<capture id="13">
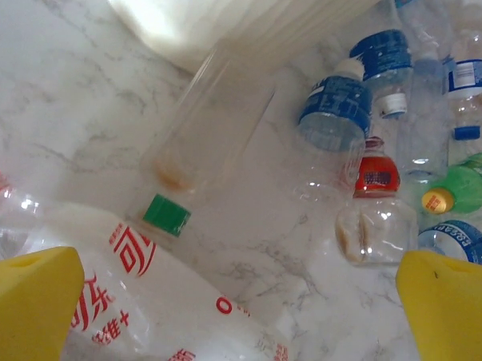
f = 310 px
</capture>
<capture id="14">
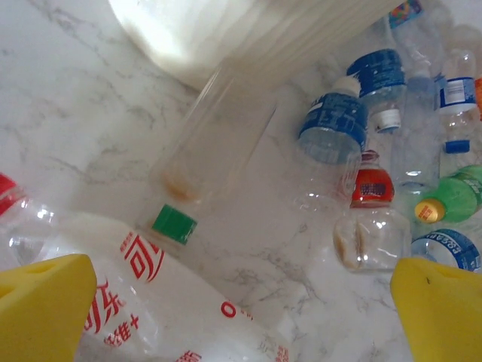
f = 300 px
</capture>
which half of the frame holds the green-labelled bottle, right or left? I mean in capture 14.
Right
